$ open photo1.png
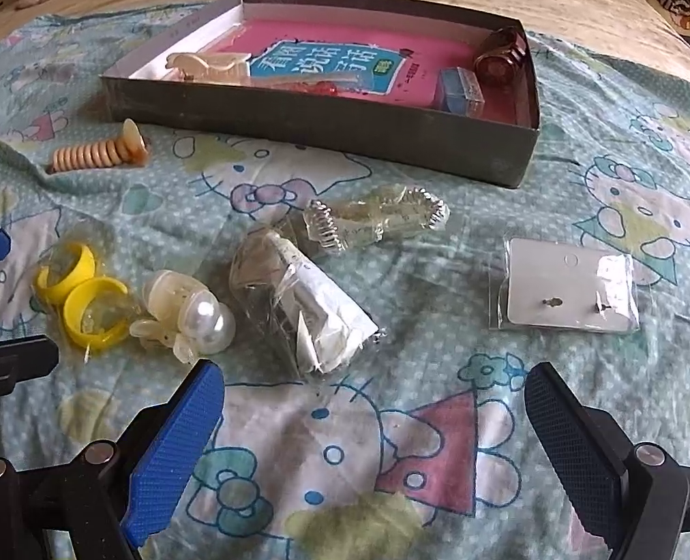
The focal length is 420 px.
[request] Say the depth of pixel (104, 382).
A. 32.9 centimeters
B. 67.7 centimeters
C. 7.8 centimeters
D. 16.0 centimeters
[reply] D
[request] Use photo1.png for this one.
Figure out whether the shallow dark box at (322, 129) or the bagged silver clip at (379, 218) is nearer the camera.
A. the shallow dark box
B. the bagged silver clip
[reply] B
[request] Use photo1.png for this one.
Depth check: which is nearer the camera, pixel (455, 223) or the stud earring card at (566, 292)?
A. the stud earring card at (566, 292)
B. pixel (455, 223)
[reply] A
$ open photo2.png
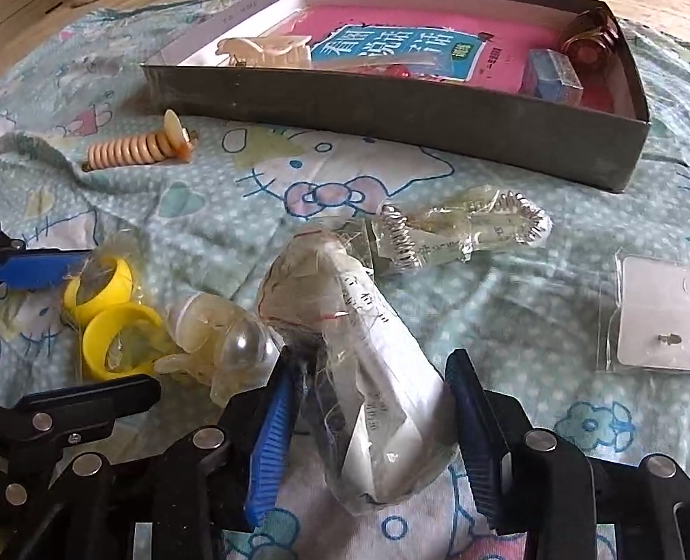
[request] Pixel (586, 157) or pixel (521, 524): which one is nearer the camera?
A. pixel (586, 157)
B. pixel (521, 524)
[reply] B
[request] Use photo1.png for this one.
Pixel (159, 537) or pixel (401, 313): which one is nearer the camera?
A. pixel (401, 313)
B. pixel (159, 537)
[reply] B
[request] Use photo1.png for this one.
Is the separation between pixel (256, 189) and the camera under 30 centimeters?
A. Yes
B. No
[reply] A
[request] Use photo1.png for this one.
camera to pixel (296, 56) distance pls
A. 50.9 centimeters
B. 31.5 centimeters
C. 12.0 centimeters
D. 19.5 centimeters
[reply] B
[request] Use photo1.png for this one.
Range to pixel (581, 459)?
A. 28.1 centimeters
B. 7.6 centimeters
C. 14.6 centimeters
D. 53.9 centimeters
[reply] B
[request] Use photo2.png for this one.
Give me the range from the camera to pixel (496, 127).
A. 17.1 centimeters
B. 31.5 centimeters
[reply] A
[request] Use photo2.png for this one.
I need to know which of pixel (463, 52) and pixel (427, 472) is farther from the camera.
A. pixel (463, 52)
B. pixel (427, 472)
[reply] A
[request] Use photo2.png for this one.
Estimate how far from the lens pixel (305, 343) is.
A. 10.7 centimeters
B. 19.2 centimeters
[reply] A
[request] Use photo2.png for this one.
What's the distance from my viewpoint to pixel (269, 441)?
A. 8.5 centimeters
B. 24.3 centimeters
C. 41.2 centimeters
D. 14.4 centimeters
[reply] A
